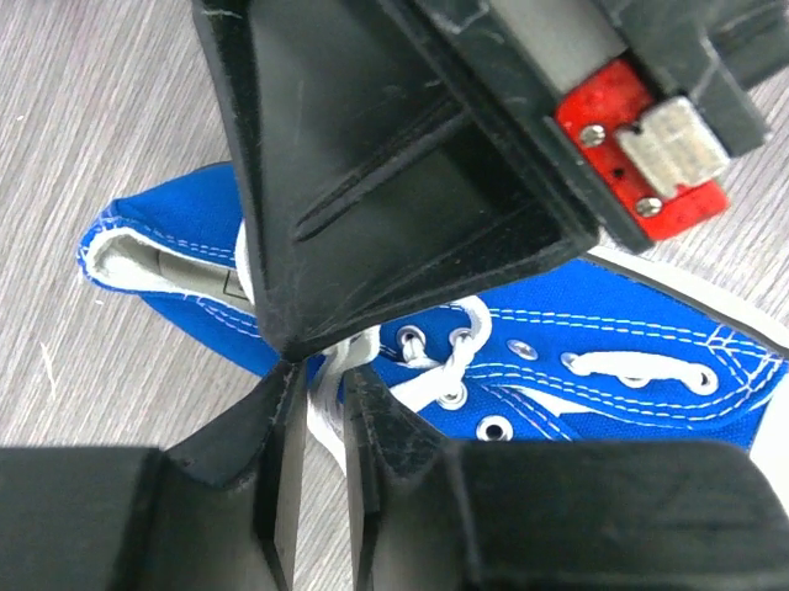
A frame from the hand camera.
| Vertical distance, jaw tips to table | 6 cm |
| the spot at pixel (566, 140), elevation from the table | 14 cm |
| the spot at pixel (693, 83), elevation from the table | 15 cm |
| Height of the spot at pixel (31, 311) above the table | 0 cm |
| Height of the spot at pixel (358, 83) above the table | 12 cm |
